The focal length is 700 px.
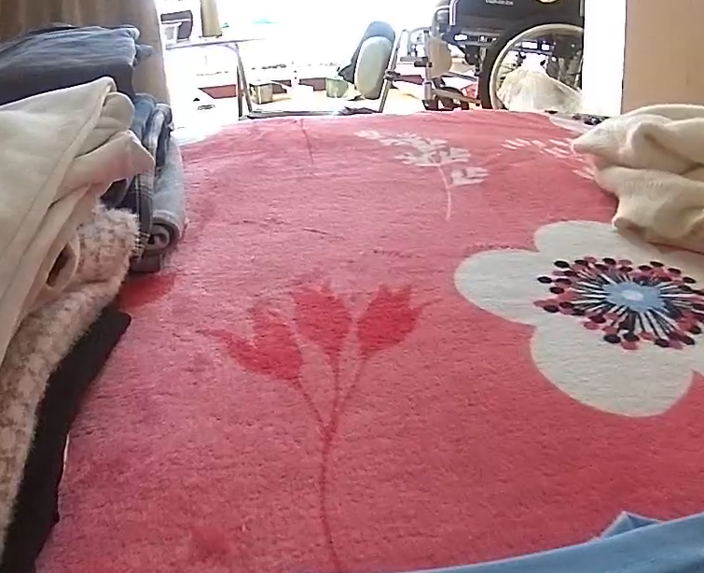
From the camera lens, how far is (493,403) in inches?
13.18

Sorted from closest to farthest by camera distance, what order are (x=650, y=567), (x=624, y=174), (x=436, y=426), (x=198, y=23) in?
(x=650, y=567) < (x=436, y=426) < (x=624, y=174) < (x=198, y=23)

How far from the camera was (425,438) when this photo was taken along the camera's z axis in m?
0.310

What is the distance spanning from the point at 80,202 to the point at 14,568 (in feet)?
0.567

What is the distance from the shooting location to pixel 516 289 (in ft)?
1.457

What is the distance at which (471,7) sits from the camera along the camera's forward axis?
2.098 meters

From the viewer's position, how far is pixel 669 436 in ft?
1.033

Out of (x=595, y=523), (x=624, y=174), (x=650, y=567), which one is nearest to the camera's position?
(x=650, y=567)

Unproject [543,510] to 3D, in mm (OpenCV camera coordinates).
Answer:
(81, 89, 272)

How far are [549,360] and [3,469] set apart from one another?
27.8 centimetres

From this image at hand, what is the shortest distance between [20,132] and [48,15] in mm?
1415

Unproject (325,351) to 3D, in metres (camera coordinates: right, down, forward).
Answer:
(-0.014, 0.034, 0.372)

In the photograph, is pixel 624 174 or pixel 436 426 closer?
pixel 436 426

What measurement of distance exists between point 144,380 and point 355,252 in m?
0.189

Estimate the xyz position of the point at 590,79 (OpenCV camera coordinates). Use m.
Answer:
(0.656, -0.596, 1.801)

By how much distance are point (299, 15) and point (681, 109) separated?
2.313m

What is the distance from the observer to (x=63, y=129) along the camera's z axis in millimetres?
298

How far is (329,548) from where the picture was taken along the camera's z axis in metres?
0.249

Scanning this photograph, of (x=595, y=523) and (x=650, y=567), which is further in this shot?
(x=595, y=523)

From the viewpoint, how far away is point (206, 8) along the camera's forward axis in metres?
2.160

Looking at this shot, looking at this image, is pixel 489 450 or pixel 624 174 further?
pixel 624 174

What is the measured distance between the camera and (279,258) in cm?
47.9

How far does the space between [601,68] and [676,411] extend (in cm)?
160.5
